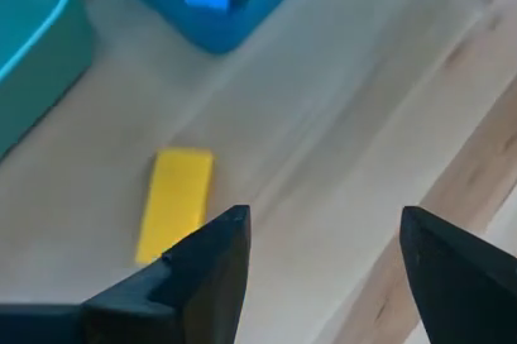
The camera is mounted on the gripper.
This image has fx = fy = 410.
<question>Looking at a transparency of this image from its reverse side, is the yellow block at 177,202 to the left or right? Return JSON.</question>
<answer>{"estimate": "right"}</answer>
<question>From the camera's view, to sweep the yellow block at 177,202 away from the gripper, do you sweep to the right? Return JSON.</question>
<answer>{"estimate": "no"}</answer>
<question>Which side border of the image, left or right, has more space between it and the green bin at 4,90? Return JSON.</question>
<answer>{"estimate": "right"}</answer>
